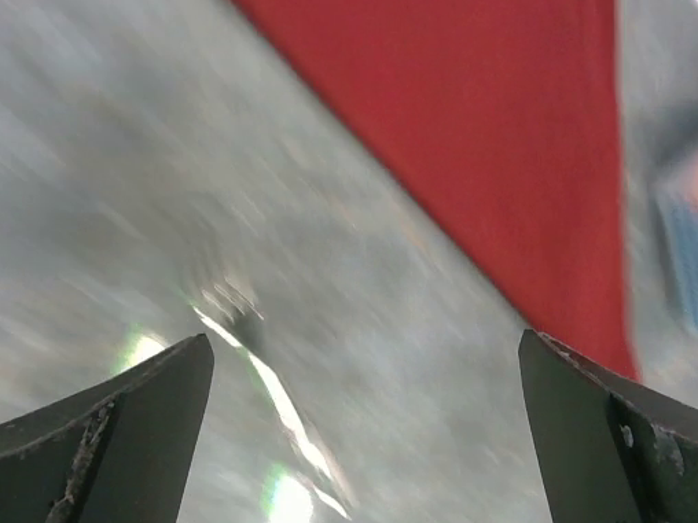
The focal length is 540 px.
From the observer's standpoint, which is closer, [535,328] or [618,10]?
[535,328]

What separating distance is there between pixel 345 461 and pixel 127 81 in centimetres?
24.3

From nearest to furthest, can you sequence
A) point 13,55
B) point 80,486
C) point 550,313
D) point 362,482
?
point 80,486 → point 13,55 → point 362,482 → point 550,313

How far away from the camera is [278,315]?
304mm

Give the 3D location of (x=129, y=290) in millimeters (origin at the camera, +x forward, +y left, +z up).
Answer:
(260, 104, -14)

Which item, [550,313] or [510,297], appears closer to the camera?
[510,297]

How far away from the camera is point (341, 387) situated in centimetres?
32.8

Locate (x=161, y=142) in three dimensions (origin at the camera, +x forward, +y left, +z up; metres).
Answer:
(0.268, 0.091, 0.058)

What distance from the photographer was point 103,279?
25.3 cm

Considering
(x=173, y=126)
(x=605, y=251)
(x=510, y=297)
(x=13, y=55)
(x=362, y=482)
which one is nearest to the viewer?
(x=13, y=55)

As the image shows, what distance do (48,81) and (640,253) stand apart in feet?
1.71

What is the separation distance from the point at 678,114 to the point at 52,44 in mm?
597

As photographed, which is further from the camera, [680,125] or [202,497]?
[680,125]

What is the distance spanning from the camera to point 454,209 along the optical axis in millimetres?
375

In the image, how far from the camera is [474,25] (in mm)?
388

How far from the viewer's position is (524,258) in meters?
0.42

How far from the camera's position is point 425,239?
1.200 ft

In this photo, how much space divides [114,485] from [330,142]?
0.26 metres

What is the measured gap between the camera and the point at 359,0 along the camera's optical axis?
33.1 centimetres

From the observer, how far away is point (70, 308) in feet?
0.81

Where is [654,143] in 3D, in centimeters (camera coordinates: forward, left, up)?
(54.7, -31.7, 12.3)

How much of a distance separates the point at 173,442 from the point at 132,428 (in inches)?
0.88

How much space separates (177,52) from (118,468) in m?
0.23
